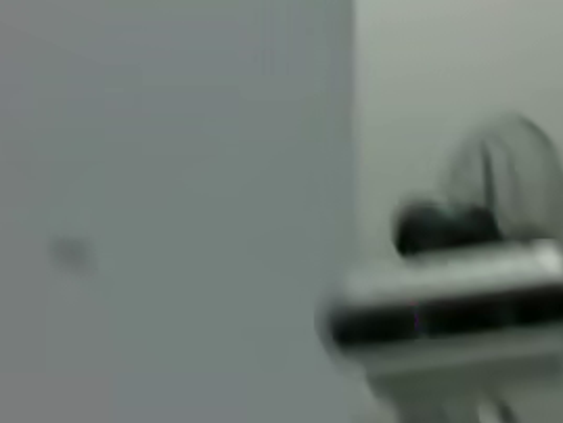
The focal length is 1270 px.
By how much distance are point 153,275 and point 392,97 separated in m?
1.322

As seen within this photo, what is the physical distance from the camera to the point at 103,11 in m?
0.888

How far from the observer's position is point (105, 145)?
887 mm

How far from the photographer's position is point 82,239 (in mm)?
889

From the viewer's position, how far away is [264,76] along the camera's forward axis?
34.17 inches

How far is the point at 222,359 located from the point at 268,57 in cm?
20.9

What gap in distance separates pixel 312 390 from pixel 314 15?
0.254 meters

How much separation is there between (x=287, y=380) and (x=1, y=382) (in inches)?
8.10

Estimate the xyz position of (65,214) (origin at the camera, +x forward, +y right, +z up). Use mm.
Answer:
(891, -152, -2)

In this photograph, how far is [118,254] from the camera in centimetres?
88.5

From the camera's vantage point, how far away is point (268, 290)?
867mm

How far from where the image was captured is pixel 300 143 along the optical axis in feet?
2.836

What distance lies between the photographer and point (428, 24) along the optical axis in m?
2.142

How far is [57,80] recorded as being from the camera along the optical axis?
89.3cm

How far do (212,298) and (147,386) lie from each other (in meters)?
0.077

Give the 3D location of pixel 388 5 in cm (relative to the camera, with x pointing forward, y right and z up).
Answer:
(215.2, 17.9, 34.7)

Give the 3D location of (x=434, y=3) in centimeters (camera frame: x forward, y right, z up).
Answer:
(214.2, 25.4, 34.8)
